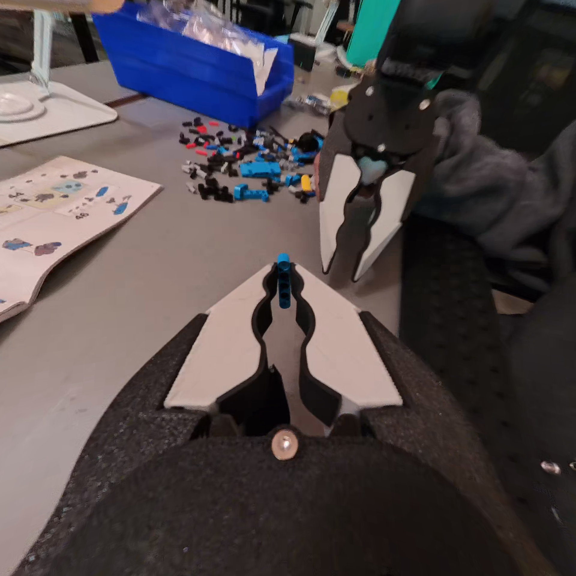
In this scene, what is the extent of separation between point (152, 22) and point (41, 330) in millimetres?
558

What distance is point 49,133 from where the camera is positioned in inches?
12.43

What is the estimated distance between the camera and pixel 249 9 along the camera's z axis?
150.1cm

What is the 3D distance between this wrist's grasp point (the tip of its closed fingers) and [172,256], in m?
0.141

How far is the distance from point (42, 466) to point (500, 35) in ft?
5.500

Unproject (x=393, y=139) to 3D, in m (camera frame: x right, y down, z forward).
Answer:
(0.085, -0.120, 0.196)

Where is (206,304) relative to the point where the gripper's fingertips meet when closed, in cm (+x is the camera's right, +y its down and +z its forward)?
(-7.1, 2.9, 5.8)

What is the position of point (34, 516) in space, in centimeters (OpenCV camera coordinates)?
(-12.6, 11.4, 12.1)

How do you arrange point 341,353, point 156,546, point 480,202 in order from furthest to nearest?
point 480,202 → point 341,353 → point 156,546

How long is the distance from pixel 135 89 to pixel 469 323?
65.1 centimetres

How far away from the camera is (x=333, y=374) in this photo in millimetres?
71

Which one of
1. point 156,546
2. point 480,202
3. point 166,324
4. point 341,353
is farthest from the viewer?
point 480,202

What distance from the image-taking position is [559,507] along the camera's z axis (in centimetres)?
17.7

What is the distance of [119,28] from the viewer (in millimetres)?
380

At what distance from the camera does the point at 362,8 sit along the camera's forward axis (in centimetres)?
95.3

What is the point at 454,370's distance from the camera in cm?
19.3

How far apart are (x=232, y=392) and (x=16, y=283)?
8.83 inches

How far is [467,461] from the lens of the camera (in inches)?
2.06

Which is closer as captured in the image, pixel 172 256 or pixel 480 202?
pixel 172 256

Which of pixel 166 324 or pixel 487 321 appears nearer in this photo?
pixel 166 324

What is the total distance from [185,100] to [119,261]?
383 millimetres

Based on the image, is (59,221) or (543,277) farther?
(543,277)

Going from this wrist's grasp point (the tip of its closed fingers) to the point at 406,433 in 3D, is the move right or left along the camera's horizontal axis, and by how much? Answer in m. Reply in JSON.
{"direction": "right", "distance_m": 0.028}

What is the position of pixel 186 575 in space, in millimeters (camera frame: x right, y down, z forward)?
(-15, 44, 37)

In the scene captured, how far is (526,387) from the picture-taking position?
22.2cm

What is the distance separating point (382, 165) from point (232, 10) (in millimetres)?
4336

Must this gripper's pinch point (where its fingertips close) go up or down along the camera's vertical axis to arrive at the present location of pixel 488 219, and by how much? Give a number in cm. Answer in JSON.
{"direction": "up", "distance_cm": 6.7}
